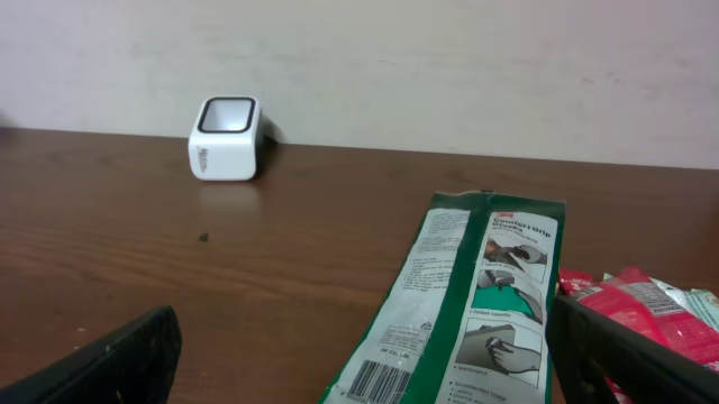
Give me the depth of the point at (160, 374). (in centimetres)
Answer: About 8 cm.
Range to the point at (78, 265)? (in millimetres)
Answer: About 354 mm.
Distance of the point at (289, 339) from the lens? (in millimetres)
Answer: About 288 mm.
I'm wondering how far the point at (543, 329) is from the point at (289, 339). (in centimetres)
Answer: About 19 cm.
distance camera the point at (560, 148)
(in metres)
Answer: About 0.59 m.
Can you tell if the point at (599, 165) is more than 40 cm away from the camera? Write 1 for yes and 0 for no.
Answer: 1
